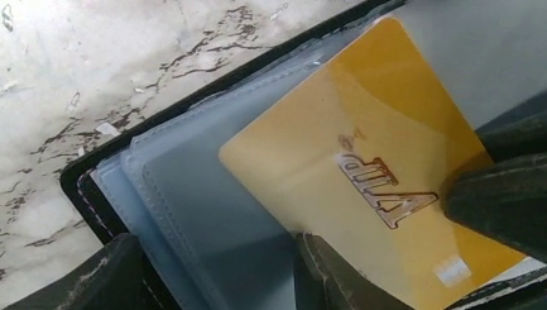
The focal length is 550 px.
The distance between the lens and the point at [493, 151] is 0.147 meters.
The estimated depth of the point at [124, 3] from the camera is 0.131 meters.
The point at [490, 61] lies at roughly 0.157 meters from the camera.
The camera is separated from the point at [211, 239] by 0.152 meters.
